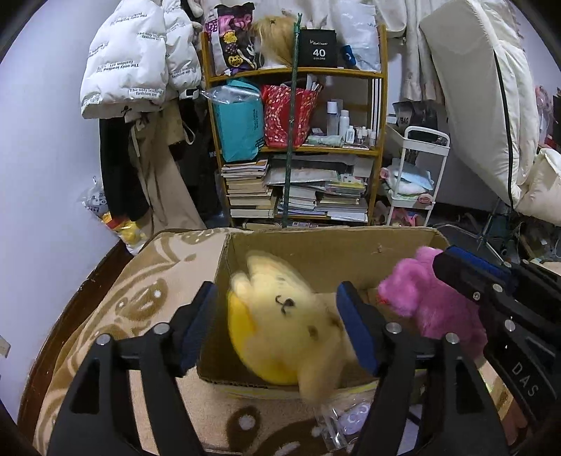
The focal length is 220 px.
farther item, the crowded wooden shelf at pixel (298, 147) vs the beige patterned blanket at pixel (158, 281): the crowded wooden shelf
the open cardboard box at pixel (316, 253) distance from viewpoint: 23.9 centimeters
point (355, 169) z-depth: 90.5 centimeters
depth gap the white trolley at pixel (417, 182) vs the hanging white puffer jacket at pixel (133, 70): 31.0 centimeters
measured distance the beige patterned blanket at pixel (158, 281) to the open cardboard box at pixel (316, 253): 26.0 centimeters
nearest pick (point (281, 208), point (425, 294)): point (425, 294)
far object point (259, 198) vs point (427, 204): point (259, 198)
